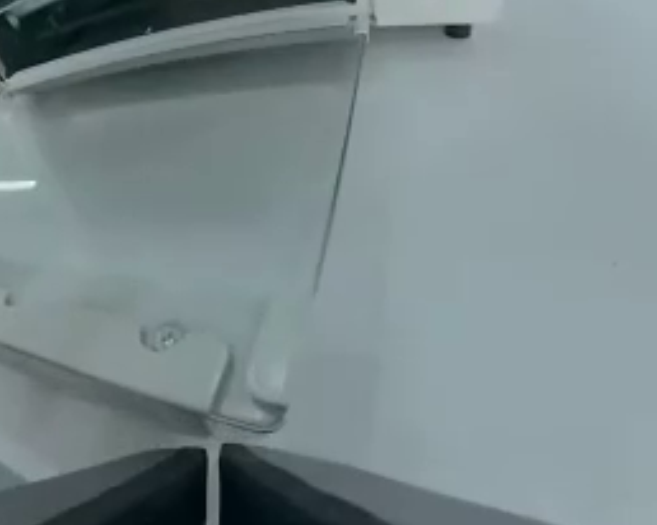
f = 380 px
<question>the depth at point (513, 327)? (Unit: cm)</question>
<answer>Looks like 13.6 cm.</answer>
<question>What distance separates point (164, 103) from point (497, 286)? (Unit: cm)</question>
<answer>~22.3 cm</answer>
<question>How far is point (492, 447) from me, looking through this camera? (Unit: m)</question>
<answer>It's 0.115 m away.</answer>
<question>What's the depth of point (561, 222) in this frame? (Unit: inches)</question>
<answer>Estimated at 6.2 in.</answer>
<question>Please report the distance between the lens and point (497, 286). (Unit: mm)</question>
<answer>Estimated at 145 mm.</answer>
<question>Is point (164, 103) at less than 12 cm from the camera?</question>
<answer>No</answer>
